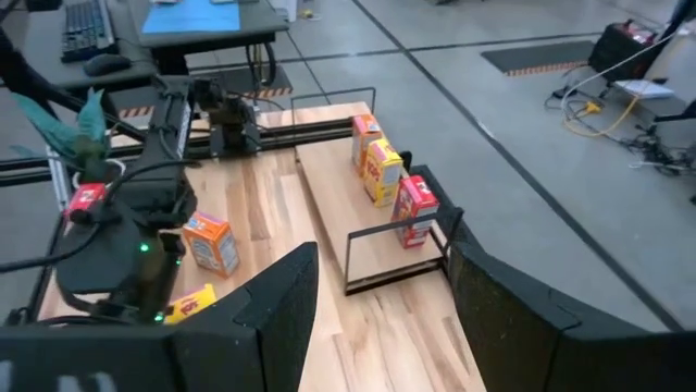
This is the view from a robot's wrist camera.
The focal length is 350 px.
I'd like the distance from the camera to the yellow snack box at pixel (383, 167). 684 millimetres.
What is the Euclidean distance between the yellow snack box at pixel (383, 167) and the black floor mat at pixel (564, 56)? 3722 millimetres.
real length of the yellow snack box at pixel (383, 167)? 138 millimetres.
